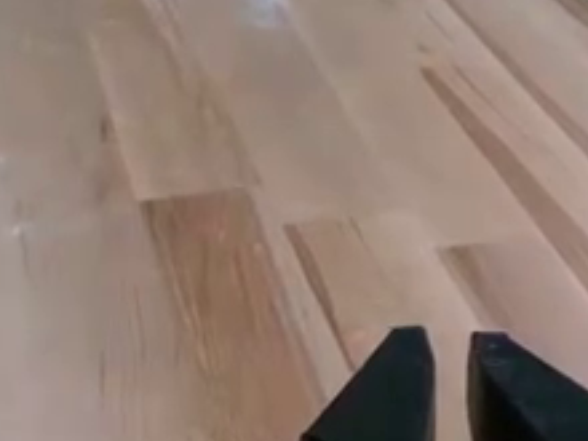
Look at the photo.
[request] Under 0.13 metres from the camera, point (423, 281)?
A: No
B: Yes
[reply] A
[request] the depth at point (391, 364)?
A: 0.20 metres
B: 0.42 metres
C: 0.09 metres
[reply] C
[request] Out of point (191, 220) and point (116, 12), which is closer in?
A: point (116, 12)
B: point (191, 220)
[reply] B
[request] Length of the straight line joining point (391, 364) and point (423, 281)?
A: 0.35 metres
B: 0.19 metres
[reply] B
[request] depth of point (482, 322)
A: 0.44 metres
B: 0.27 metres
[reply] B
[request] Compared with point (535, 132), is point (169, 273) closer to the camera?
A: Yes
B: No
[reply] A
